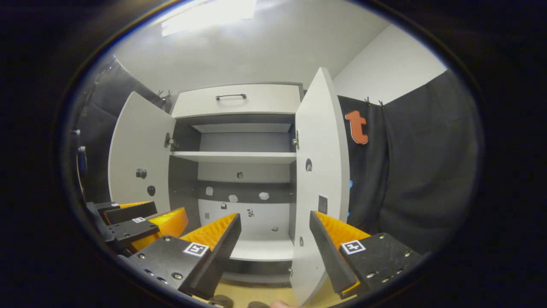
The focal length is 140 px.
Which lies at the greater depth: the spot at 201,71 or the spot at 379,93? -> the spot at 201,71
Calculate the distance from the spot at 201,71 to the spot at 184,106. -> 181.1 centimeters
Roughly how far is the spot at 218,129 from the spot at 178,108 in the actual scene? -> 25.3 centimeters
